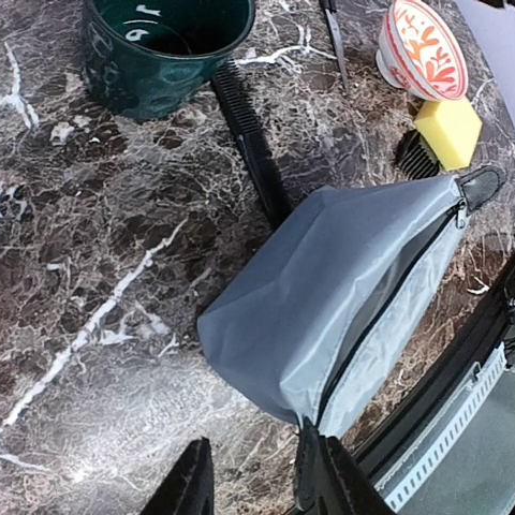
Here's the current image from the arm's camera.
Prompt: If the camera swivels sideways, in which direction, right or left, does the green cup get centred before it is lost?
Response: left

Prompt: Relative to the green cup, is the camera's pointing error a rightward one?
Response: yes

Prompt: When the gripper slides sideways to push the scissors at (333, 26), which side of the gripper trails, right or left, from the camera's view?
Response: left

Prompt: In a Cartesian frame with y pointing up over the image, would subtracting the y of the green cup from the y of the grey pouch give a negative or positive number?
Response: negative

